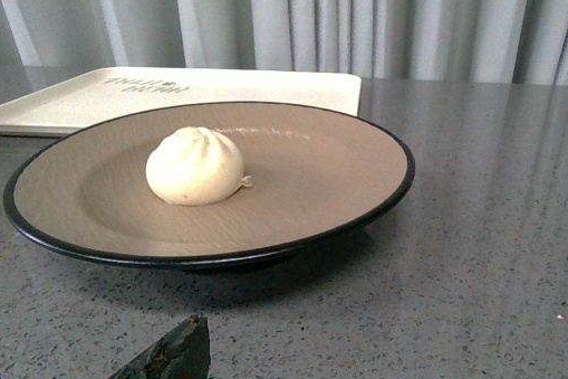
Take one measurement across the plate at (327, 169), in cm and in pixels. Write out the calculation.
Actual size ~ 20.3 cm
Edges: (4, 202), (413, 168)
Apparent size = sqrt((413 - 4)**2 + (202 - 168)**2) = 410 px
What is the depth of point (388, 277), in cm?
24.2
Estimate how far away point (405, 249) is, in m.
0.267
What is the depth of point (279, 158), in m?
0.320
